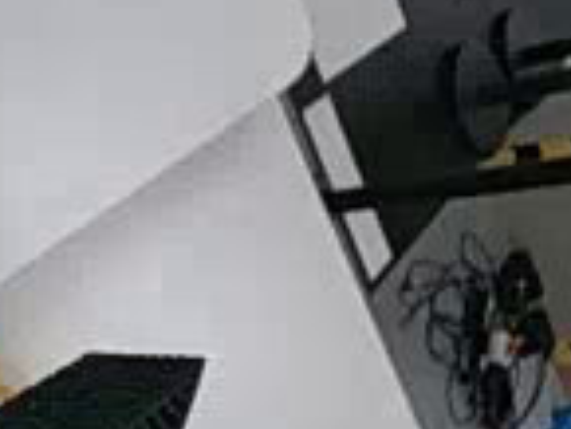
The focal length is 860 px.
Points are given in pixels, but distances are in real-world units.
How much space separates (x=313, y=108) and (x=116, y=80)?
1.355 m

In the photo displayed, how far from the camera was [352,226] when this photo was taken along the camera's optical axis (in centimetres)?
186.7

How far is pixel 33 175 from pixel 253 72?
16.2cm

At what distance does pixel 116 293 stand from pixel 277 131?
17.3cm

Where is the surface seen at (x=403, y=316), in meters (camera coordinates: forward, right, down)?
(1.991, 0.273, 0.235)

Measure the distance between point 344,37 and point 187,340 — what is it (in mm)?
1474

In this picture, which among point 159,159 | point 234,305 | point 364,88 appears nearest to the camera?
point 159,159

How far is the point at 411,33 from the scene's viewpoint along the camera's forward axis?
214.4cm

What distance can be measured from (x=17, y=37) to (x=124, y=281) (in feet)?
0.485

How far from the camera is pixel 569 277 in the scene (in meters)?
2.392

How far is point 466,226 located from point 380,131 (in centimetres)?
44.7

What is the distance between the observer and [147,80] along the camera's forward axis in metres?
0.471

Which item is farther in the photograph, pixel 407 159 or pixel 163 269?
pixel 407 159

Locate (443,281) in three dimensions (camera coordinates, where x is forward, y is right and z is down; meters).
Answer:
(2.138, 0.392, 0.169)

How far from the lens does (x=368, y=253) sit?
190.5 cm

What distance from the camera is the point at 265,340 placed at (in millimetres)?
581

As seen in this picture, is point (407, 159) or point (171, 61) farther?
point (407, 159)

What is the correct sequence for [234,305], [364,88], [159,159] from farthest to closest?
[364,88] → [234,305] → [159,159]

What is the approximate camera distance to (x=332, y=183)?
1.827 m

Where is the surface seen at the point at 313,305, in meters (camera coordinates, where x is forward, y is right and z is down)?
(0.622, 0.022, 0.063)

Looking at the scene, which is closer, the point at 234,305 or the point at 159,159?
the point at 159,159

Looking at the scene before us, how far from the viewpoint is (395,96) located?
205.0cm

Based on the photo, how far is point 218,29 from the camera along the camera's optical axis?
0.514 metres
